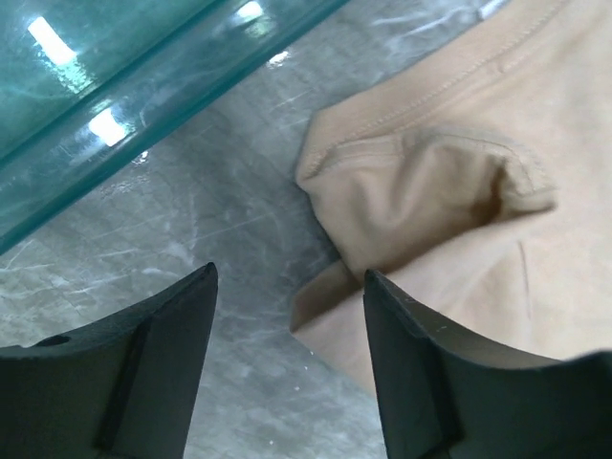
From the lens, point (515,54) is about 7 in away.
From the lens, point (426,309) is about 4 in away.
From the lens, point (376,30) is about 6 in away.
From the lens, point (161,273) is about 7 in away.
